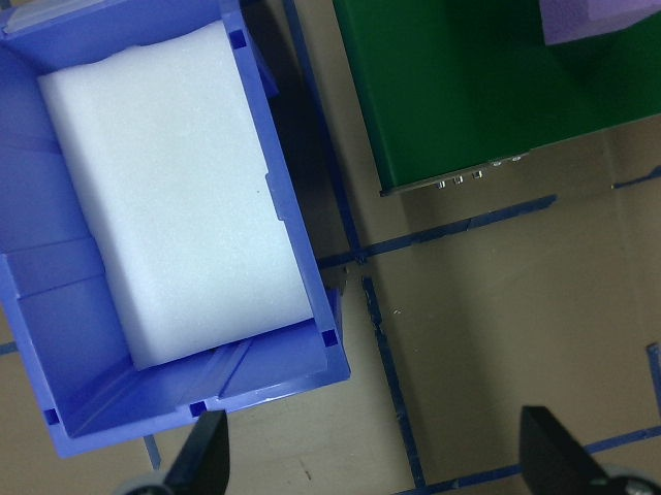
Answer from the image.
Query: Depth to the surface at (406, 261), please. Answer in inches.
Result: 17.1 inches
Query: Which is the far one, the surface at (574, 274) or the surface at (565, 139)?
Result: the surface at (574, 274)
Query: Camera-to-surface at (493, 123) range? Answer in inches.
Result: 13.7 inches
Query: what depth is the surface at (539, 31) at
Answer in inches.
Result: 13.4 inches
